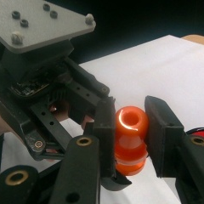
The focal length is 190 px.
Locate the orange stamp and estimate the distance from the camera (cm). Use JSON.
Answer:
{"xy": [129, 138], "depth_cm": 8.5}

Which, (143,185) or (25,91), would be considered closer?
(25,91)

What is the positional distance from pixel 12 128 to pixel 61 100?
5.8 centimetres

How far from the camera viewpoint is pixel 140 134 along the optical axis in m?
0.083

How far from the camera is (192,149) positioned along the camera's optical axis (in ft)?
0.199

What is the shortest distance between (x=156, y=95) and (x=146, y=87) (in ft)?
0.116

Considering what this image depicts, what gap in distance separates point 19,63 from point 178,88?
0.949 ft

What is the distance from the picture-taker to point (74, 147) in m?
0.062

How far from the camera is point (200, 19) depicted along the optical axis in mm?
905

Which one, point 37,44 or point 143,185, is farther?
point 143,185

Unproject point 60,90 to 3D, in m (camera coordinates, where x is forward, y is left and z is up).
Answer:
(0.158, 0.035, 0.010)

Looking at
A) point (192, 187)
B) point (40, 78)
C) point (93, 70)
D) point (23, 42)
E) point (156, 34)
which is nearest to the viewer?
point (192, 187)

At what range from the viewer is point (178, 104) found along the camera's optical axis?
0.297 metres

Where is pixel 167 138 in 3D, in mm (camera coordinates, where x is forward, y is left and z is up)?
(67, -24, -13)

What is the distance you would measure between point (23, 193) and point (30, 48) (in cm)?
7.4

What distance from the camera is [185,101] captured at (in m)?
0.298

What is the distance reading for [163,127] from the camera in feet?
0.220

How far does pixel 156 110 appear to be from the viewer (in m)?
0.077
